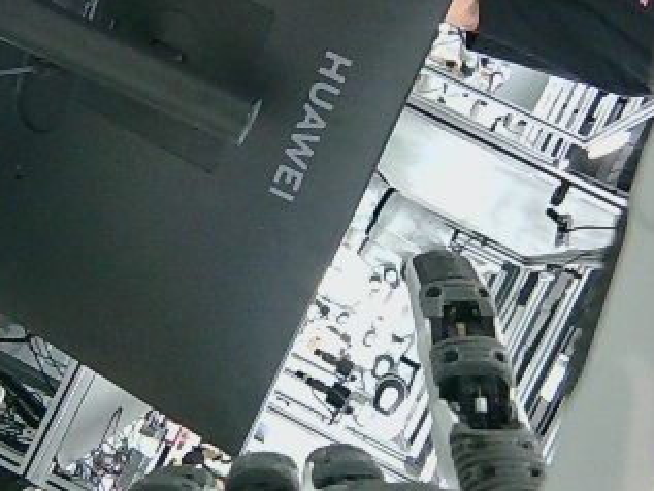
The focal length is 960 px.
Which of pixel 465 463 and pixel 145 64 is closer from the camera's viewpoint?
pixel 465 463

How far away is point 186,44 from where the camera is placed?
64.9 centimetres

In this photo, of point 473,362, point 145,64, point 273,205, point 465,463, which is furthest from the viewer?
point 273,205

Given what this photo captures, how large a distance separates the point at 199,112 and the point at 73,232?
0.634 ft

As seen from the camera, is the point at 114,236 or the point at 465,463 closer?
the point at 465,463

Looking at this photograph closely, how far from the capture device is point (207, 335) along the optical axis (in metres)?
0.707

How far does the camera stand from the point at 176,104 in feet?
1.914

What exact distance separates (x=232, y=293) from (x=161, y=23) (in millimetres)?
196

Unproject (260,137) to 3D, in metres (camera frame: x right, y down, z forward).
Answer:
(-0.045, -0.074, 0.651)

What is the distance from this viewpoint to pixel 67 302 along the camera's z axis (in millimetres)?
742

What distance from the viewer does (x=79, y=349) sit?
2.466ft

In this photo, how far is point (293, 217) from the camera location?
66.2 cm

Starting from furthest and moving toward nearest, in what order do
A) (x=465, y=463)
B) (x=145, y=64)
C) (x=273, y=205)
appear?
(x=273, y=205) > (x=145, y=64) > (x=465, y=463)

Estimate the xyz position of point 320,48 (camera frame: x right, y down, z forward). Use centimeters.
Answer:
(-0.4, -12.8, 62.5)

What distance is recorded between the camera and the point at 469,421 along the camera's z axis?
19.0 cm

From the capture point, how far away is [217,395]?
720 mm

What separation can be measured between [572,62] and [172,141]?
32.96 inches

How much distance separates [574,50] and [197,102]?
878 mm

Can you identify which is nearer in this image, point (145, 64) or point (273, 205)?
point (145, 64)

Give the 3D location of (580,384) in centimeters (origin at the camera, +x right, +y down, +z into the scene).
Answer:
(2.1, 1.2, 8.1)

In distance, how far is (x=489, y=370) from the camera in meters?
0.201

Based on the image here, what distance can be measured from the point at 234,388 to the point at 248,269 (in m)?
0.097

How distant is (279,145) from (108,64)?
0.425 ft
